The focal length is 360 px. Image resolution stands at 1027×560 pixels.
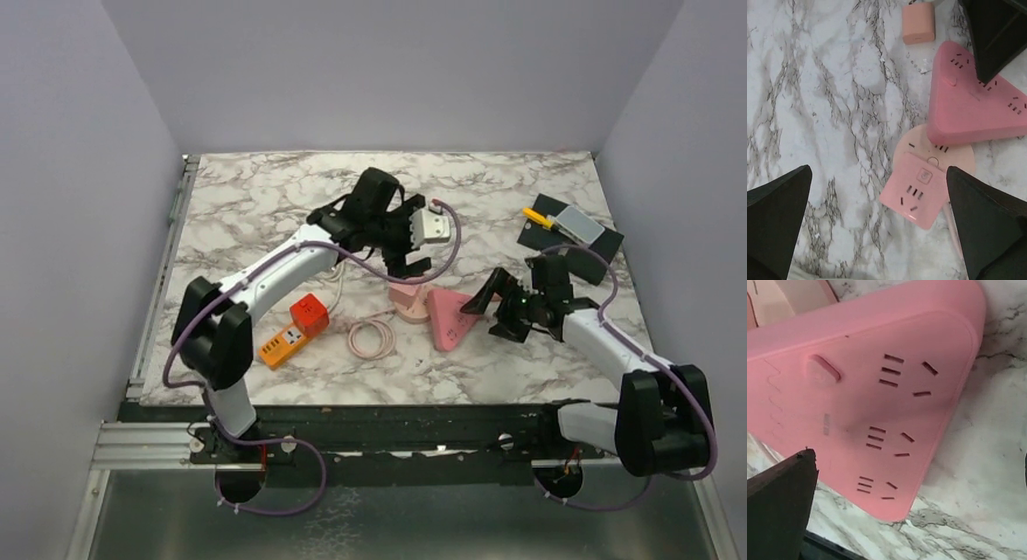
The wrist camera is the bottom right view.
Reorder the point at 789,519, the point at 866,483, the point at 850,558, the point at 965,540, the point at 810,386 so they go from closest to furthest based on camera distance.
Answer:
the point at 789,519 → the point at 810,386 → the point at 866,483 → the point at 965,540 → the point at 850,558

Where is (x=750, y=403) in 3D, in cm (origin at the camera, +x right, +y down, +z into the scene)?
(-6.2, -0.8, 17.6)

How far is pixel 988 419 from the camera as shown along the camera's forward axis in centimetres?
17.1

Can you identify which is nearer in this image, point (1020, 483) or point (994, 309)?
point (994, 309)

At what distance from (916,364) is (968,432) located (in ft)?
0.21

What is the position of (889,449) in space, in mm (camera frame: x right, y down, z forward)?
(2, 14, 176)

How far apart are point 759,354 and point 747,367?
1.0cm

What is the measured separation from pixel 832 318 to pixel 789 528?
8.0cm

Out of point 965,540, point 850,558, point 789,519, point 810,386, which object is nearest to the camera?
point 789,519

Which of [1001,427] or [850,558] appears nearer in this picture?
[1001,427]

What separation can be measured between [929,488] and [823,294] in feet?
0.44

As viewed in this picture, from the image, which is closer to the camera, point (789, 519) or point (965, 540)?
point (789, 519)

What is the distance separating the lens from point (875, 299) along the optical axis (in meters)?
0.14

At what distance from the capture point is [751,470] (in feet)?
1.65

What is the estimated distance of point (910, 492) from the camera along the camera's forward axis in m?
0.20

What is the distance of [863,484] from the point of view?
0.668 ft

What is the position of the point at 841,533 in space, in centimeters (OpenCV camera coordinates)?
(-4.6, 11.7, 38.3)

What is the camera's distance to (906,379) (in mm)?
142

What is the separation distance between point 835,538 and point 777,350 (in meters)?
0.30

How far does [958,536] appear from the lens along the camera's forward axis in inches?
9.33

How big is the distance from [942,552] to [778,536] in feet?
0.56

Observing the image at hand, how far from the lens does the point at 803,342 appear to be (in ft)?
0.47

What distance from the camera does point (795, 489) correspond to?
132 mm
